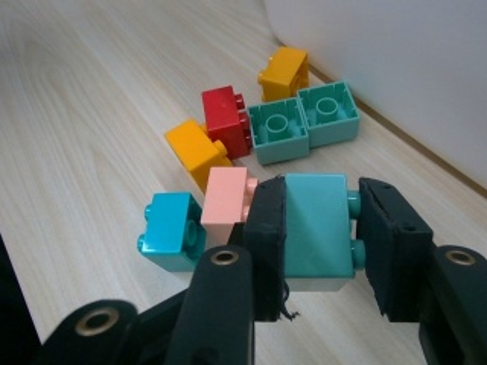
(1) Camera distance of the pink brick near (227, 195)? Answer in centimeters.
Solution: 16.0
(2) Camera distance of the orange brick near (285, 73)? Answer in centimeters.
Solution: 20.0
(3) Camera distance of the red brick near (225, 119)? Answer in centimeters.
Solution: 18.6
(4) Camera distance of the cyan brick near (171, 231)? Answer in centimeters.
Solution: 15.4
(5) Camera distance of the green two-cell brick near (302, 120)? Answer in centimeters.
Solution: 19.2
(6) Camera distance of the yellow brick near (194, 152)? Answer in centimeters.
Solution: 17.6
